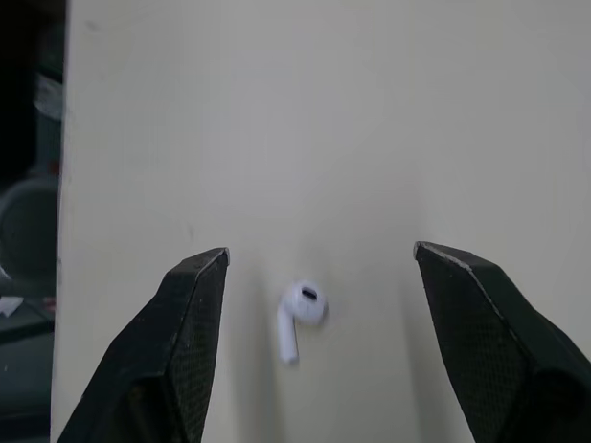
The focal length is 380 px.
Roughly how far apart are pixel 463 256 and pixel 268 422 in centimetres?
9.7

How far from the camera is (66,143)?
0.150 metres

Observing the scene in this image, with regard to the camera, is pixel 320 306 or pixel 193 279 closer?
pixel 193 279

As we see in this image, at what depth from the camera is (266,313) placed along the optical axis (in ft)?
0.466

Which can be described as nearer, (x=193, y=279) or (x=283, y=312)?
(x=193, y=279)

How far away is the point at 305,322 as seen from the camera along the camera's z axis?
142 millimetres

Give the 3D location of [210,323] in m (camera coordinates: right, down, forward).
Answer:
(-0.020, 0.024, 0.087)

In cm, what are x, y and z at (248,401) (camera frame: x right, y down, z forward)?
(-1.8, 6.7, 13.8)

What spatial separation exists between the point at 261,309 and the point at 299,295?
16 millimetres

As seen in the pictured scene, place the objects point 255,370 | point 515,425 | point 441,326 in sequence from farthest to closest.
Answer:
point 255,370, point 441,326, point 515,425

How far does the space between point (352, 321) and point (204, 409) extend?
76 millimetres

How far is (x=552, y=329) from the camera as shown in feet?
0.207

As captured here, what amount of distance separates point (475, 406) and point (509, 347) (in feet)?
0.059

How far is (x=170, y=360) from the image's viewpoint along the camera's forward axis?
6.0cm

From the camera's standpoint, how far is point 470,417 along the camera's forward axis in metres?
0.074

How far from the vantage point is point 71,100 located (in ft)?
0.499

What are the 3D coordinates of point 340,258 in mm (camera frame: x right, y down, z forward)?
(17, 15, 145)

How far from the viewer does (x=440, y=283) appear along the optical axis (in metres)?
0.090

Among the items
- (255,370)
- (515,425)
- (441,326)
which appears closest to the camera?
(515,425)

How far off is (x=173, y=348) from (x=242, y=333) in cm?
8.2

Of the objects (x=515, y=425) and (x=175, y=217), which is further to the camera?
(x=175, y=217)

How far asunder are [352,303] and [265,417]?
0.053 metres

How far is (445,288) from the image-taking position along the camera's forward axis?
8.6cm
